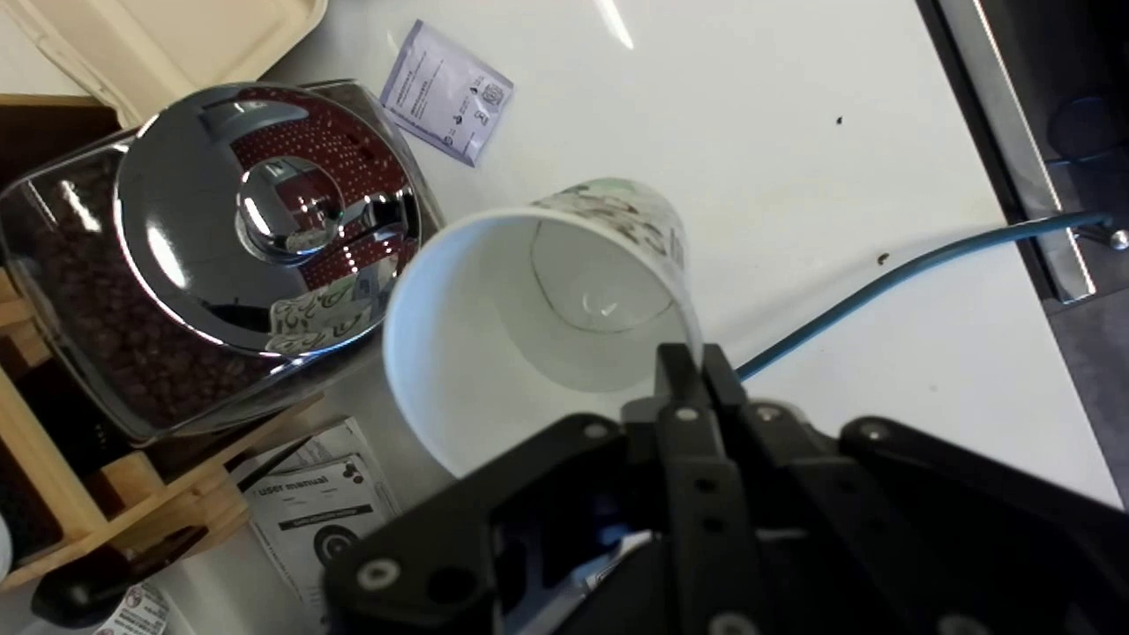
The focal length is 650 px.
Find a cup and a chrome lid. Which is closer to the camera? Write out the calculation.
Cup: pixel (539, 305), depth ≈ 25.3 cm
Chrome lid: pixel (265, 197), depth ≈ 30.0 cm
Comparison: 25.3 < 30.0
Closer to the camera: cup
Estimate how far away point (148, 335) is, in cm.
30.2
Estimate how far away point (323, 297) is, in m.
0.311
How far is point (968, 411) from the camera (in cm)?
39.5
